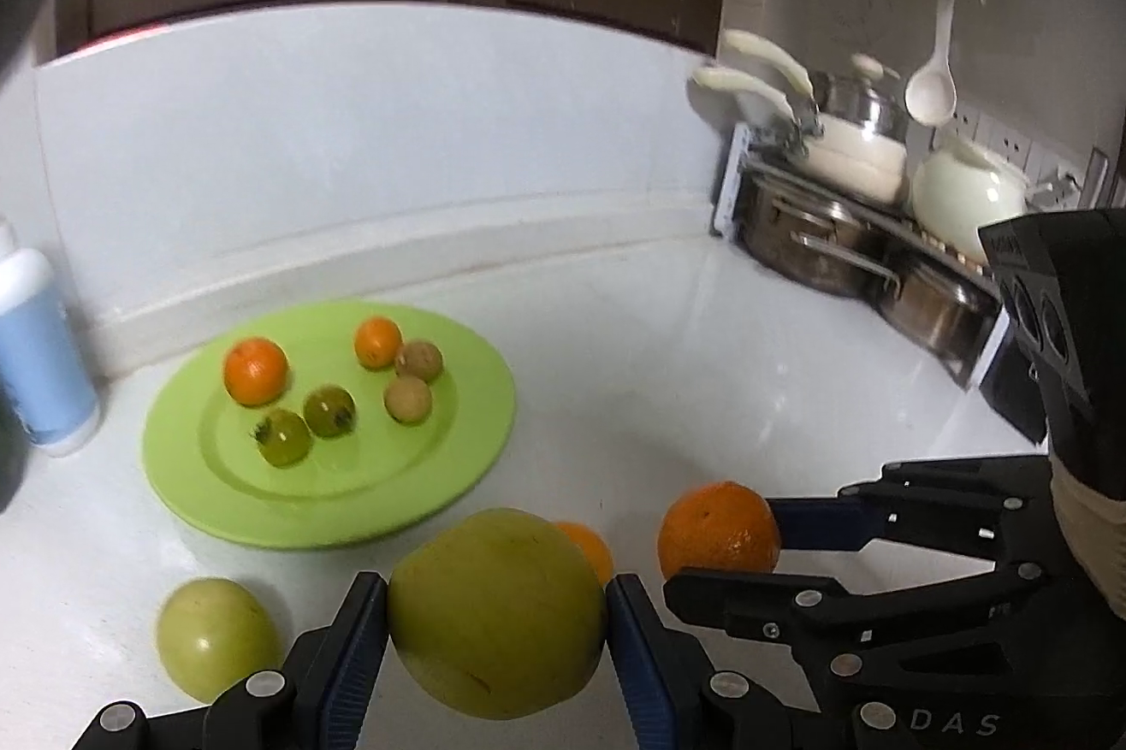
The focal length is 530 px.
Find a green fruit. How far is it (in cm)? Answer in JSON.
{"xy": [214, 636], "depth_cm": 15.4}
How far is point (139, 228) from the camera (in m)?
0.288
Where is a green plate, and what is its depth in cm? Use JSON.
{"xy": [362, 485], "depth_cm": 25.9}
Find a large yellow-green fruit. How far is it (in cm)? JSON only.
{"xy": [500, 609], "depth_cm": 9.8}
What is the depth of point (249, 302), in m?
0.365
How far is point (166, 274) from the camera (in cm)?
32.2
